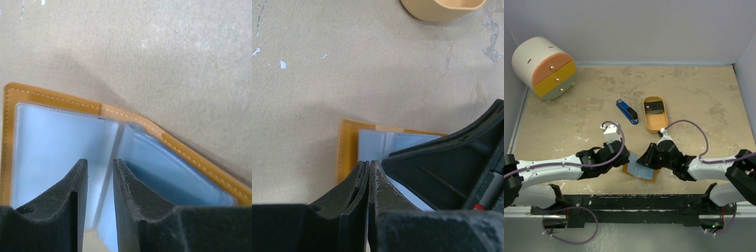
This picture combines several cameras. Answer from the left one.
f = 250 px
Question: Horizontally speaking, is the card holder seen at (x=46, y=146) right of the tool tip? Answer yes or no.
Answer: No

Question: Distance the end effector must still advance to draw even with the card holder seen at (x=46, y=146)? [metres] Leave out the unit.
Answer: 0.011

